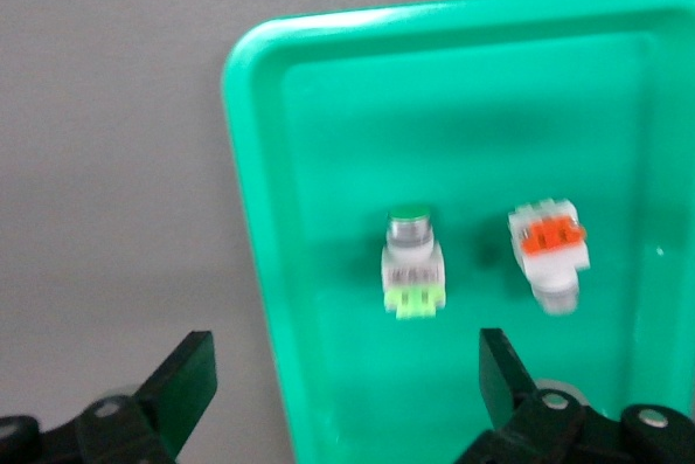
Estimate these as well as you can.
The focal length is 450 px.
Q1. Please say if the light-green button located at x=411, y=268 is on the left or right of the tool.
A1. I'm going with right.

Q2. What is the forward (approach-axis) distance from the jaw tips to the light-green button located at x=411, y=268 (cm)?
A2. The light-green button located at x=411, y=268 is 10.0 centimetres ahead.

